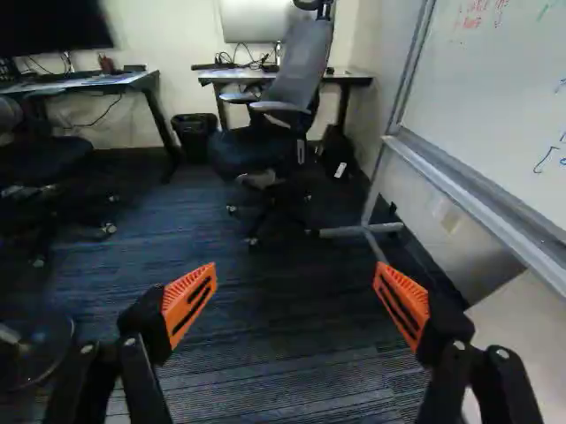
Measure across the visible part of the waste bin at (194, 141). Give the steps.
Actual size ≈ 43.4 cm
Edges: (194, 114), (194, 162)
Size in pixels = 162 - 114 = 48 px
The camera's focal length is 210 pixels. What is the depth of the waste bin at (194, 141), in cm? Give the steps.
Depth = focal length × actual size / size in pixels = 210 × 43.4 / 48 = 189.9 cm
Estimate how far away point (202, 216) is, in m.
1.497
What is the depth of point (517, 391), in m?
0.080
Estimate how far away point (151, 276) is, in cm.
112.7
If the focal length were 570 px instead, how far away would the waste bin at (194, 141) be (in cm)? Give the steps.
Depth = focal length × actual size / size in pixels = 570 × 43.4 / 48 = 515.4 cm
